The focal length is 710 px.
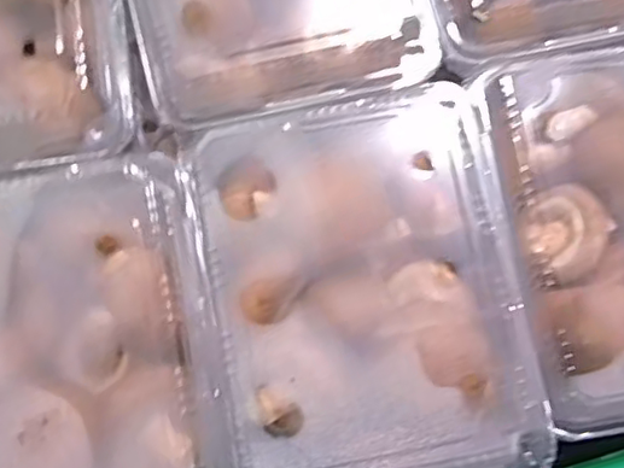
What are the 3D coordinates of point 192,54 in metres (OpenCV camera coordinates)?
(-0.050, -0.076, 0.315)

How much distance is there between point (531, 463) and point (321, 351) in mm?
95

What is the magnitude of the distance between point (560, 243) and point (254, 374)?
0.490ft

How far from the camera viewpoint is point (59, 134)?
31.2cm

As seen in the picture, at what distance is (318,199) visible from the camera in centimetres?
29.4

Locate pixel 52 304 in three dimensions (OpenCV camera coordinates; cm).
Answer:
(-11.0, 3.1, 31.0)

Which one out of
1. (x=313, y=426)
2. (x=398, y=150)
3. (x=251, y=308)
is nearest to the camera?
(x=313, y=426)

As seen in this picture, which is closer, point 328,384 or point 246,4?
point 328,384

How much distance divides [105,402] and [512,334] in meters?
0.16

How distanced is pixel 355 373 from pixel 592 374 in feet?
0.31

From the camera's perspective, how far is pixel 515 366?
10.55 inches

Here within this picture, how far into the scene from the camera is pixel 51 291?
0.31m

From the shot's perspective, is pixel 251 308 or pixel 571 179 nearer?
pixel 251 308

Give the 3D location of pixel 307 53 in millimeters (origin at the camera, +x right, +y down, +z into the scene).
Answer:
(-2, -81, 330)

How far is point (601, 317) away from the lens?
27.9cm

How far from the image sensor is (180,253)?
287 millimetres

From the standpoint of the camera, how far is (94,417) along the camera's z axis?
0.26m

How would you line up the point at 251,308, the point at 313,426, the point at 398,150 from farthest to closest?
1. the point at 398,150
2. the point at 251,308
3. the point at 313,426

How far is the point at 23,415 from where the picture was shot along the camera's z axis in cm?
25.7

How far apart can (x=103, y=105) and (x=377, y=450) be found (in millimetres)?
187

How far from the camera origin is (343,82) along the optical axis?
0.33 metres

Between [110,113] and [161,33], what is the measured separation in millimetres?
41
